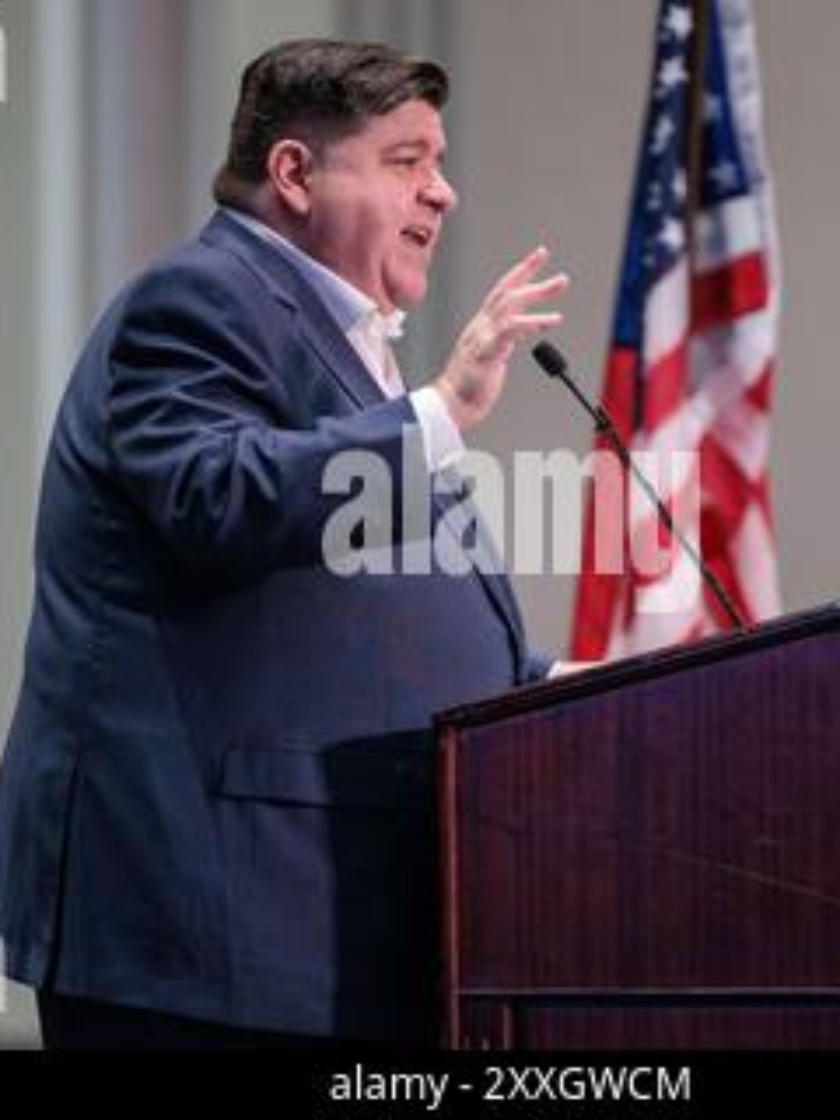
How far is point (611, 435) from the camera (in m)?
6.836
